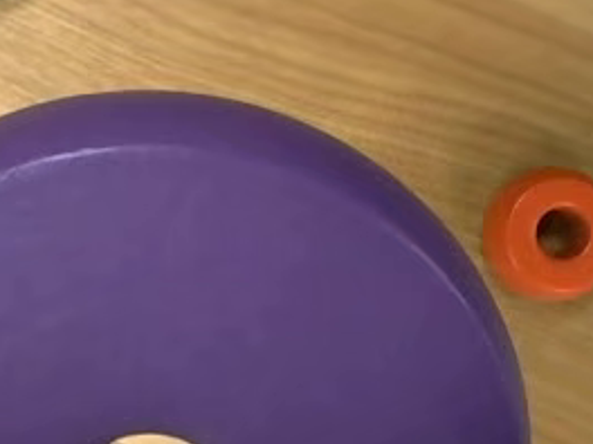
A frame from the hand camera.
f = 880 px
Distance of the surface at [219, 308] from the lens? 7.8 centimetres
How far back from the lens is the surface at [400, 243]? 8.0 centimetres
Less than 59 centimetres from the camera: is that where the surface at [169, 16] is? (Y/N) Y
Which sits further from the lens, the surface at [367, 43] or the surface at [414, 371]? the surface at [367, 43]
Say the depth of the surface at [403, 200]. 8.4 centimetres
Work out how far the surface at [338, 420] is from the surface at [400, 243]. 1.8 centimetres
